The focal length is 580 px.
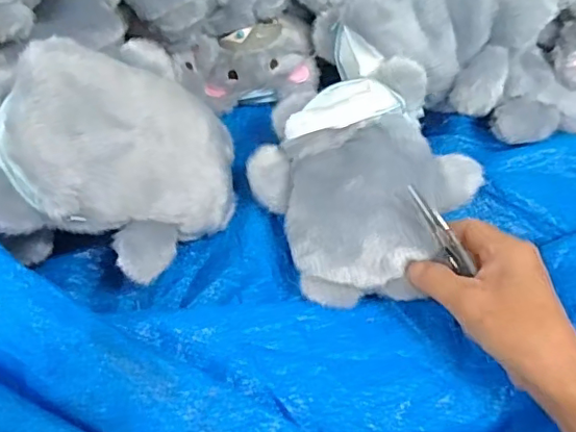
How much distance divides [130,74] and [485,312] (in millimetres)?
278

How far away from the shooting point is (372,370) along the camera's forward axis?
15.08 inches

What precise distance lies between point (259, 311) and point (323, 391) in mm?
67

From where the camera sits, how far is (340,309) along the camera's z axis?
40.2cm

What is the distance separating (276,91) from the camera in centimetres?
53.5

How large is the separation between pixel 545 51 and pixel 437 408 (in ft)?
1.075

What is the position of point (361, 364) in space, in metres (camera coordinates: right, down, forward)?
(0.049, 0.099, 0.385)

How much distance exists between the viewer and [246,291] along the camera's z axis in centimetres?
41.9

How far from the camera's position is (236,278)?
0.438 meters

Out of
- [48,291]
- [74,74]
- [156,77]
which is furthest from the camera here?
[156,77]

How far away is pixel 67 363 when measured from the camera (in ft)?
1.076

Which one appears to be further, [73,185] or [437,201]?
[437,201]

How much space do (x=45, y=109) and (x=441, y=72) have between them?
30.2cm

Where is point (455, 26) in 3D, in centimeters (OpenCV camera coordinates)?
(13.0, -14.7, 46.0)

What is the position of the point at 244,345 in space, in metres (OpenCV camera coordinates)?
(-0.029, 0.085, 0.380)

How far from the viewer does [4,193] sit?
34.6cm

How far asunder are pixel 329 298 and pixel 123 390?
5.91 inches

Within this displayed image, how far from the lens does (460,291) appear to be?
1.155 feet

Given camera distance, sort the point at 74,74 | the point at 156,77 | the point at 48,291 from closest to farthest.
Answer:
1. the point at 48,291
2. the point at 74,74
3. the point at 156,77

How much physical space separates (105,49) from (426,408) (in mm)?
336

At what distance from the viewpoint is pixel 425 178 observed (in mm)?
406

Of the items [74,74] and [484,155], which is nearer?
[74,74]
